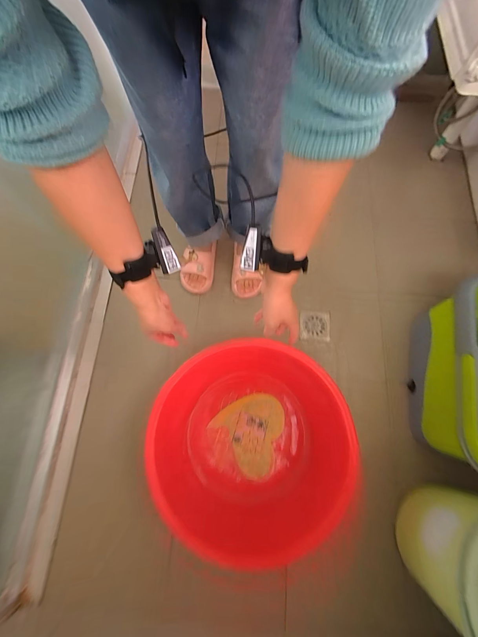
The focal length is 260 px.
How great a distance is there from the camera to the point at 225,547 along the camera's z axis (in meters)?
0.607

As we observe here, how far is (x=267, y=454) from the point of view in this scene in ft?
2.406

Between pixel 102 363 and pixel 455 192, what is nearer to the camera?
pixel 102 363

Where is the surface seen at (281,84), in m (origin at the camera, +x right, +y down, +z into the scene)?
(0.065, -0.354, 0.401)

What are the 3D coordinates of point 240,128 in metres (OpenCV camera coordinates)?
(0.002, -0.316, 0.439)

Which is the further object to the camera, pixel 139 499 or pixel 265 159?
pixel 139 499

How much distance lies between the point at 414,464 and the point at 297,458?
0.309m

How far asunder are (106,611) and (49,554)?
0.655 feet

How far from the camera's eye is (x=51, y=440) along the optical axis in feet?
2.349

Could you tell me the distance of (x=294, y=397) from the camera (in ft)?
2.543

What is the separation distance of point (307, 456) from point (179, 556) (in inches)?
16.81

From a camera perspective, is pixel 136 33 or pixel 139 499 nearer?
pixel 136 33

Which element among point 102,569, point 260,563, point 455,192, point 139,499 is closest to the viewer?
point 260,563

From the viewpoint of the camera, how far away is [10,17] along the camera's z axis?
16.9cm

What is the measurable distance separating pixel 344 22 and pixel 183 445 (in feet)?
2.640

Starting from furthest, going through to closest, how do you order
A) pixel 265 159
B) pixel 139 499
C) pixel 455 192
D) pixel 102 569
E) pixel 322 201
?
pixel 455 192 → pixel 139 499 → pixel 102 569 → pixel 265 159 → pixel 322 201

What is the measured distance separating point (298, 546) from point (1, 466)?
730 millimetres

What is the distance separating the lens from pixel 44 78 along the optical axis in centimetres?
20.2

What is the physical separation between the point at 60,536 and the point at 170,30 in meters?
1.061

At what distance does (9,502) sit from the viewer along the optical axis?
2.126 feet

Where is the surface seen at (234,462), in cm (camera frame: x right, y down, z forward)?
(-1.1, 39.6, 72.7)

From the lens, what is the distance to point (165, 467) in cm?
68.1

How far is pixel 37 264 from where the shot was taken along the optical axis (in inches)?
30.13
